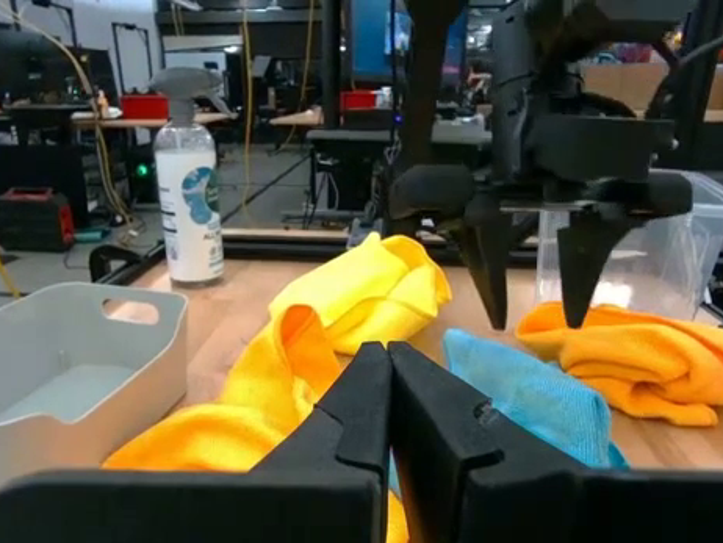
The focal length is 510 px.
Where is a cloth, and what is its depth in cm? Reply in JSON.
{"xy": [540, 396], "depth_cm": 31.0}
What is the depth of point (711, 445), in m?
0.375
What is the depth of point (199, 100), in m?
0.630
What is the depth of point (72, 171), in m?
3.830
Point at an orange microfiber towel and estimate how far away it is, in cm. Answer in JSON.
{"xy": [672, 368], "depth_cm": 38.3}
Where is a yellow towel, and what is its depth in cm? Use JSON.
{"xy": [370, 298], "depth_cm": 51.3}
